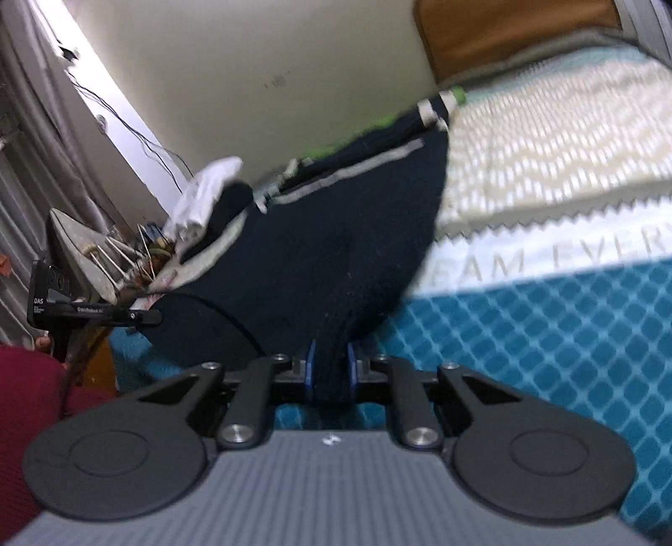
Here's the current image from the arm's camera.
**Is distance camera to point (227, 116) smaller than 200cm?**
Yes

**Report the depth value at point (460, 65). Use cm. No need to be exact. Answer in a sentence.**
It's about 43cm away.

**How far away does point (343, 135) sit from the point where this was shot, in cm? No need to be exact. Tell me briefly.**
Close to 66cm.

